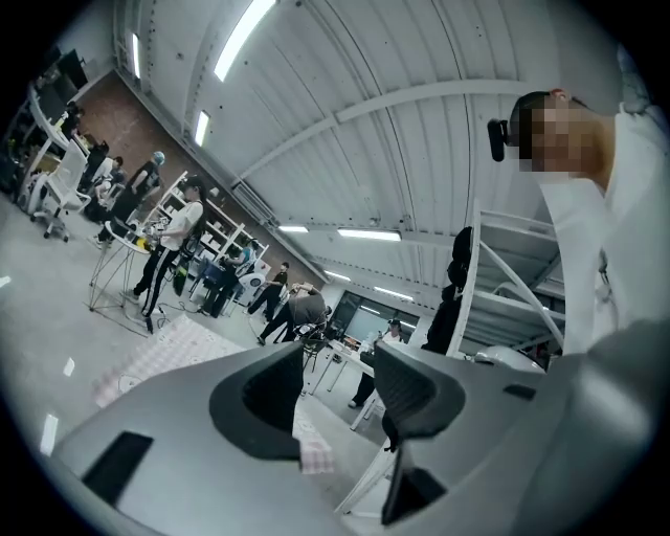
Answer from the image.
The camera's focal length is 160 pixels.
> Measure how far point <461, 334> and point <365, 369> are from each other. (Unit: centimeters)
157.8 centimeters
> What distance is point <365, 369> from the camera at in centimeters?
170.7 centimeters
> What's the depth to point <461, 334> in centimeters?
49.1 centimeters
